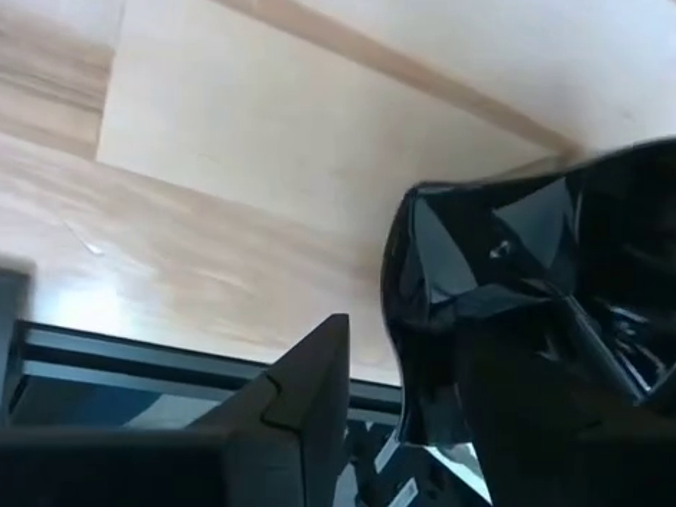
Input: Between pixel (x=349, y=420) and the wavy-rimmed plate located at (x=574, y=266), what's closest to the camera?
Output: wavy-rimmed plate located at (x=574, y=266)
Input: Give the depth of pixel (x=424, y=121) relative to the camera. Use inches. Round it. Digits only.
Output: 5
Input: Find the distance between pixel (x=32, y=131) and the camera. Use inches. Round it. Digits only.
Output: 4
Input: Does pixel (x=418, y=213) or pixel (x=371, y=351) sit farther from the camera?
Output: pixel (x=371, y=351)
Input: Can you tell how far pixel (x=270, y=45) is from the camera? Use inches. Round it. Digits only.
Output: 4
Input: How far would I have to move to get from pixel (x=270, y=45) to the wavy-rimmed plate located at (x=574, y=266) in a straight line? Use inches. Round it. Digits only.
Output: 3
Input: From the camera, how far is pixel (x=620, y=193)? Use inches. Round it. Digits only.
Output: 4
